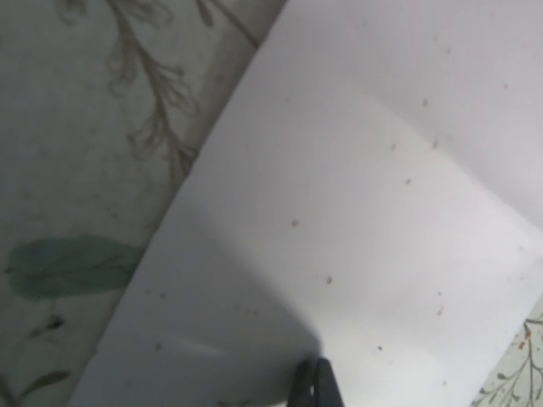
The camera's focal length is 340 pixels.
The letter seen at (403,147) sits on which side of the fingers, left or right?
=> right
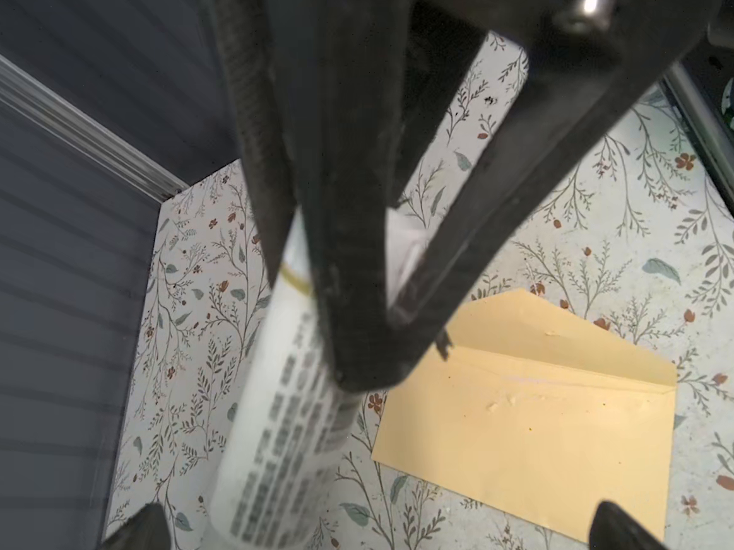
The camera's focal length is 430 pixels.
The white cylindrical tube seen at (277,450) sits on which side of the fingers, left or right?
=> left
